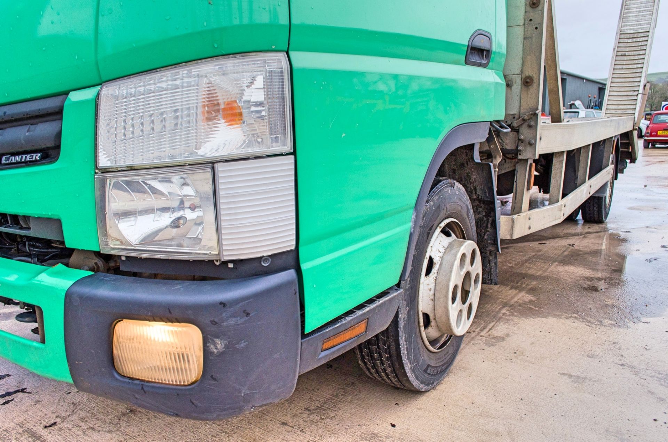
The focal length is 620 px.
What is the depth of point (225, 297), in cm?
123.5
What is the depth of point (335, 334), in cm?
146.0
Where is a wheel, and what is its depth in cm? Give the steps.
Pixel: (431, 297)
Edge pixels: (400, 387), (465, 191)
Size in pixels = √((465 − 400)² + (387 − 191)²) = 206 px
True size ≈ 63.9 cm
Distance = focal length × true size ÷ size in pixels = 620 × 63.9 ÷ 206 = 192.3 cm
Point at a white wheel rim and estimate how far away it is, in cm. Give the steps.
Pixel: (449, 285)
Edge pixels: (439, 350), (455, 219)
Size in pixels = √((455 − 439)² + (350 − 219)²) = 132 px
True size ≈ 41.6 cm
Distance = focal length × true size ÷ size in pixels = 620 × 41.6 ÷ 132 = 195.4 cm
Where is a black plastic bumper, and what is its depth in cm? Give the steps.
Pixel: (225, 328)
Edge pixels: (65, 332), (299, 344)
Size in pixels = √((299 − 65)² + (344 − 332)²) = 234 px
True size ≈ 49.3 cm
Distance = focal length × true size ÷ size in pixels = 620 × 49.3 ÷ 234 = 130.6 cm
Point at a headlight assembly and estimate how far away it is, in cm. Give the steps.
Pixel: (197, 137)
Edge pixels: (115, 253), (285, 55)
Size in pixels = √((285 − 115)² + (253 − 55)²) = 261 px
True size ≈ 53.8 cm
Distance = focal length × true size ÷ size in pixels = 620 × 53.8 ÷ 261 = 127.8 cm
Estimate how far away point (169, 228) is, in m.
1.281
